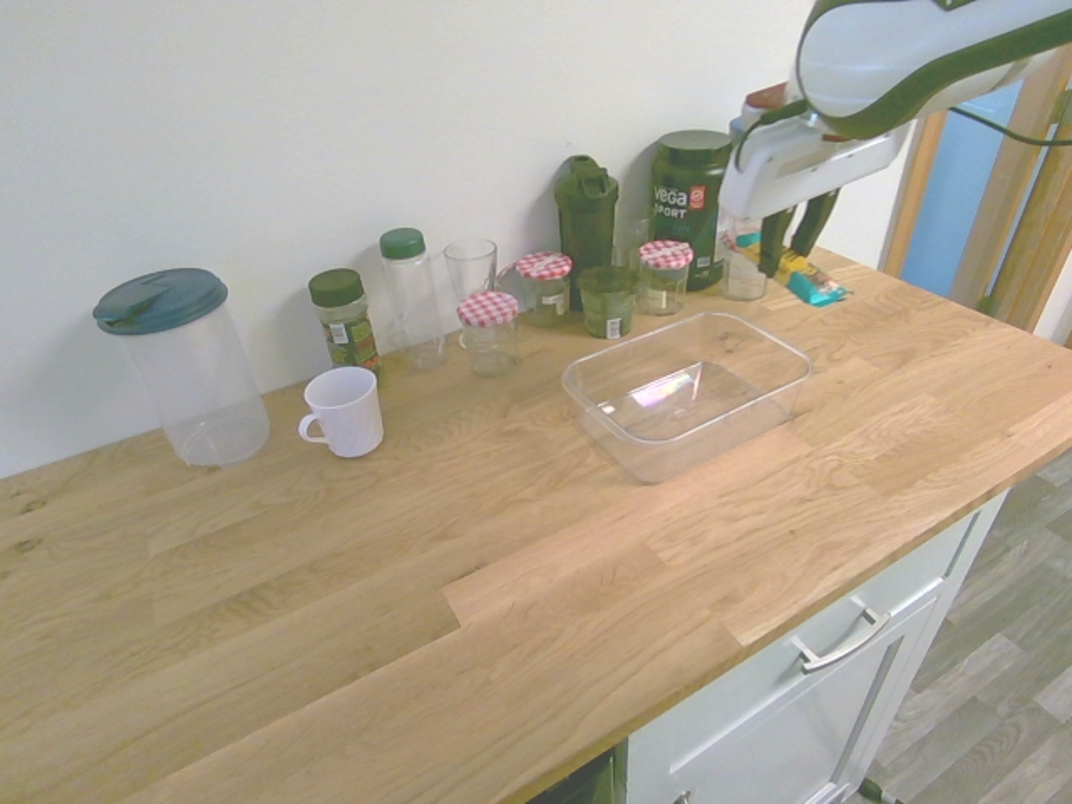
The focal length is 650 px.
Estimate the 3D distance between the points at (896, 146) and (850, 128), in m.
0.25
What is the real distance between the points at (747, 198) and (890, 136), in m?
0.16
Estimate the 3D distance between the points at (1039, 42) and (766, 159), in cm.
22.8
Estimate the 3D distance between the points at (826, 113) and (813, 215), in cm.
24.3
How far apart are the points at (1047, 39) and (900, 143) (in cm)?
31.6
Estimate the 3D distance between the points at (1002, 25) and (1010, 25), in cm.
0.4
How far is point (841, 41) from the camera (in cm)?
39.4
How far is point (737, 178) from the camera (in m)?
0.56
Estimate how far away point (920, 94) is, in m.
0.38
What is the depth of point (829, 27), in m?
0.40
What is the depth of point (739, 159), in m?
0.55
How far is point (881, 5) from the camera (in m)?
0.37
